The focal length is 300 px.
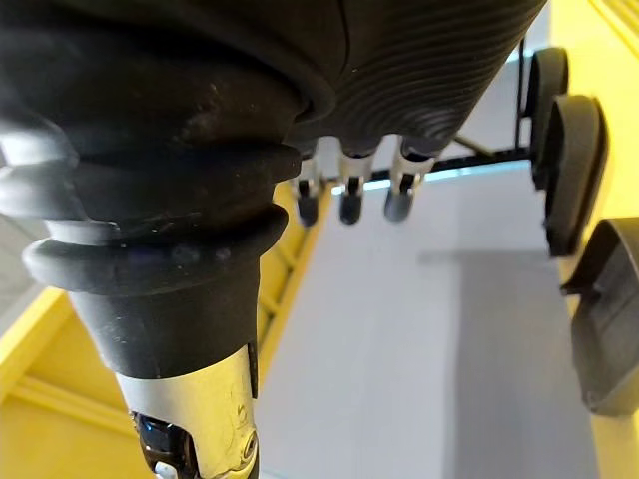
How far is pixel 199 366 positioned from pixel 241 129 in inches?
2.27

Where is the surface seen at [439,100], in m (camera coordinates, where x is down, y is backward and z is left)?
(-0.040, -0.080, -0.034)

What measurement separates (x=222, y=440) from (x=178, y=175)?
0.259ft

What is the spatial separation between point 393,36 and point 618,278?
41.0cm

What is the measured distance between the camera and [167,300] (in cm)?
6.6

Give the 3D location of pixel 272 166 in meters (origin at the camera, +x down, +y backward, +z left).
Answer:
(-0.019, -0.067, 0.009)

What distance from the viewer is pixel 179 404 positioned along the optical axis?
0.264ft

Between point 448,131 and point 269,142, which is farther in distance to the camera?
point 448,131

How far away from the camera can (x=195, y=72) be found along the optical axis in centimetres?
4.7

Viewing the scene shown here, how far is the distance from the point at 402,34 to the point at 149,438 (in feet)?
0.384

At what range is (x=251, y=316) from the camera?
0.082 m

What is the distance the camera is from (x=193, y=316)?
0.228ft

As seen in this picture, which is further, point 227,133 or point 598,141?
point 598,141

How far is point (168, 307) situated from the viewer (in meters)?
0.067

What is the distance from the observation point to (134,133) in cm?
4.8

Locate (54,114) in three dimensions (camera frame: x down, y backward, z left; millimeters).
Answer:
(-20, -42, 37)

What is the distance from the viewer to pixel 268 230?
72 mm

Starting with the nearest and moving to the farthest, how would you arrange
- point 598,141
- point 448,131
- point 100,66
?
1. point 100,66
2. point 448,131
3. point 598,141

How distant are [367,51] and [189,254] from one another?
56 mm

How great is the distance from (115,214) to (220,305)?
0.098 ft

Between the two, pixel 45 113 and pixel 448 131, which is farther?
pixel 448 131

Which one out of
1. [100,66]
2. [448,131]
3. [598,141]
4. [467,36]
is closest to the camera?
[100,66]

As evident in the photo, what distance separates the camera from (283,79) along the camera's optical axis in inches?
2.44
